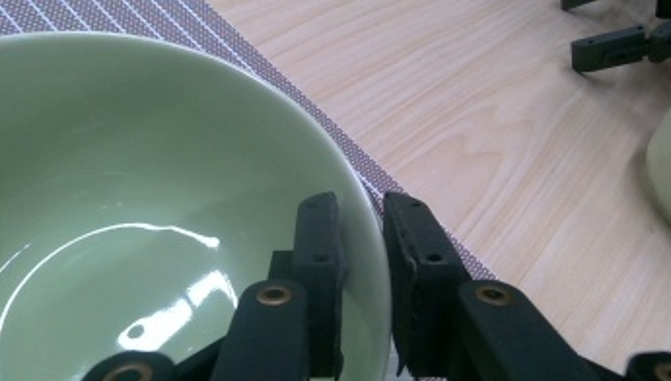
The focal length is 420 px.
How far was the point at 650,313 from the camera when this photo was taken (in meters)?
0.21

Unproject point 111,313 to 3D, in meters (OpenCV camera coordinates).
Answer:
(-0.072, 0.040, 0.131)

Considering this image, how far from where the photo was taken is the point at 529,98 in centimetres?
27.2

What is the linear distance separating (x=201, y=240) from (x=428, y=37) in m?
0.20

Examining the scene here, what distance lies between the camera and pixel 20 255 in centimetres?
12.3

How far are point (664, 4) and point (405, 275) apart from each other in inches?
14.48

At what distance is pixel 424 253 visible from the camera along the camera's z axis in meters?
0.08

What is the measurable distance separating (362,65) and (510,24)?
0.14 metres

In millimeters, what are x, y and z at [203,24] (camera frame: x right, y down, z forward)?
(-71, -89, 224)

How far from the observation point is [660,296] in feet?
0.71

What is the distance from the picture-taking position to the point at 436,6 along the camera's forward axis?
0.30 metres

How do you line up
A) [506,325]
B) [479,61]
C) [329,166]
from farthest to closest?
1. [479,61]
2. [329,166]
3. [506,325]

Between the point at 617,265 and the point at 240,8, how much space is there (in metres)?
0.24

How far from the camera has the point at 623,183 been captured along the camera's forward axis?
10.02 inches

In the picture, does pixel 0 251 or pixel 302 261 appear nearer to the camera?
pixel 302 261

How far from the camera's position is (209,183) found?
5.70 inches

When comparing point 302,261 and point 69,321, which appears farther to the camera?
point 69,321

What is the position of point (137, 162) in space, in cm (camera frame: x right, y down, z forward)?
(-6.5, -0.9, 13.7)

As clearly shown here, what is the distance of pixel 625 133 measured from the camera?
0.28 metres

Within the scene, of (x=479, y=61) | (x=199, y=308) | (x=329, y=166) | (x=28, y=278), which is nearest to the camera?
(x=329, y=166)

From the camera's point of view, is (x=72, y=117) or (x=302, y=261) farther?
(x=72, y=117)

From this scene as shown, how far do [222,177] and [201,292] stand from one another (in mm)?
43

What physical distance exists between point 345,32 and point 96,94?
17.8cm
